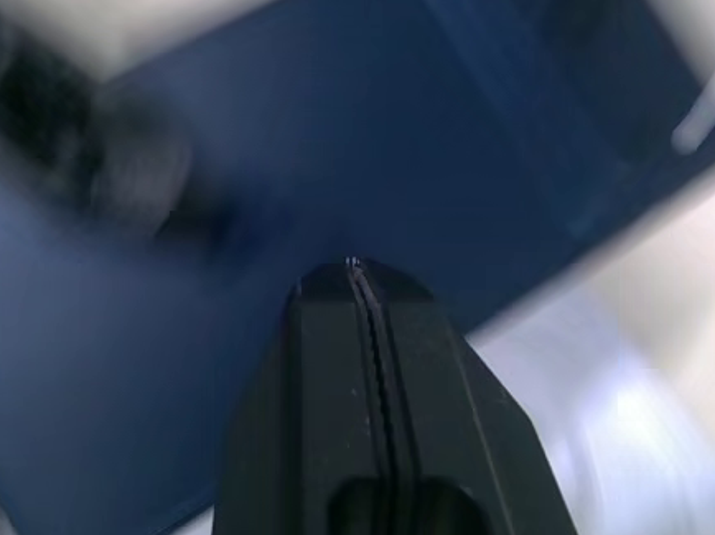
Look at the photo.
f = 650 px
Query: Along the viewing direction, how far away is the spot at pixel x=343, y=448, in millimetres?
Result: I'd estimate 61 mm.
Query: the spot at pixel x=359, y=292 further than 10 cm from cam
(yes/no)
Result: no
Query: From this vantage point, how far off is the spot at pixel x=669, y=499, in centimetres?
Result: Its depth is about 18.1 cm.
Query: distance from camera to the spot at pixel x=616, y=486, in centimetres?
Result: Depth: 18.0 cm.
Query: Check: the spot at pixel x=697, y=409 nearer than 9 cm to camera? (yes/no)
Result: no
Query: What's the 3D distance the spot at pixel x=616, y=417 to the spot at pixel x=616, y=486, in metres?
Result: Roughly 0.018 m.
